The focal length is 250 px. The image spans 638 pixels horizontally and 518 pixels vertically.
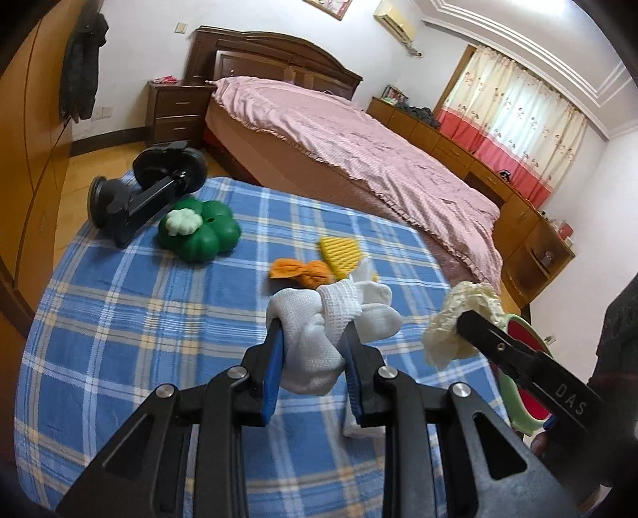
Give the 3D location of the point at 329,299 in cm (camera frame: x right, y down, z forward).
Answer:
(0.6, 1.7, 11.6)

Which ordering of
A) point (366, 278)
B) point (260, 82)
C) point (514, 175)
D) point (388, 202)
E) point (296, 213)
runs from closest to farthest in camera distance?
point (366, 278) → point (296, 213) → point (388, 202) → point (260, 82) → point (514, 175)

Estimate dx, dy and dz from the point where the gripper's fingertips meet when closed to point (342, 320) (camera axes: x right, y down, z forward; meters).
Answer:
(0.012, -0.008, -0.019)

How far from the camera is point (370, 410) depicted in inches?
2.62

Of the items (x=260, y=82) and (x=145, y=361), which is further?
(x=260, y=82)

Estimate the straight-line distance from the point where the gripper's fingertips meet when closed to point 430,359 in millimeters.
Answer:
88

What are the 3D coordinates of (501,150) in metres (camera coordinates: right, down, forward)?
(2.385, -1.457, 2.236)

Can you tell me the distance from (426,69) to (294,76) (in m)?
2.250

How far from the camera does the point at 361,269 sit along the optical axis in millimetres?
140

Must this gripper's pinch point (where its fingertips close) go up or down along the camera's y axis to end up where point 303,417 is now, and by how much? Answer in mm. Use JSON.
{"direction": "down", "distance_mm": 89}

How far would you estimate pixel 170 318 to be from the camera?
185 mm

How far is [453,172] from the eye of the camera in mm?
2539

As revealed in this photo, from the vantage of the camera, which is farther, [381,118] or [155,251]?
[381,118]

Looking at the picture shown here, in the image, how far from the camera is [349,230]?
1.268 ft

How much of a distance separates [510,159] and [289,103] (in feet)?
9.157

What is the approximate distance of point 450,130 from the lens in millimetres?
2517

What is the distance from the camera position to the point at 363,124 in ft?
5.948

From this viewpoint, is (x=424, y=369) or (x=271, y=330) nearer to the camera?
(x=271, y=330)

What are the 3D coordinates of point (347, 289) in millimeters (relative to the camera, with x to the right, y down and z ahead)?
(16, 13, 122)

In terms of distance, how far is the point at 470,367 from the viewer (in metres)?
0.267

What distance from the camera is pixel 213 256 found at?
24.2cm

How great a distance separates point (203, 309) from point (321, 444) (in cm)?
15.5

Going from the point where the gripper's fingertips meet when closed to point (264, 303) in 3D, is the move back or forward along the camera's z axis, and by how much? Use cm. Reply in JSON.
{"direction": "forward", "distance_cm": 10.6}

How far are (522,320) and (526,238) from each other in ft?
8.156

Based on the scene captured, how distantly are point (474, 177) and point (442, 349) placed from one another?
3.145 meters

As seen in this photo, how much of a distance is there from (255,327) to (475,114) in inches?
138.19

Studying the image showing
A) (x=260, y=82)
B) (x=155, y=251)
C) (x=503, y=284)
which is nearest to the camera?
(x=155, y=251)
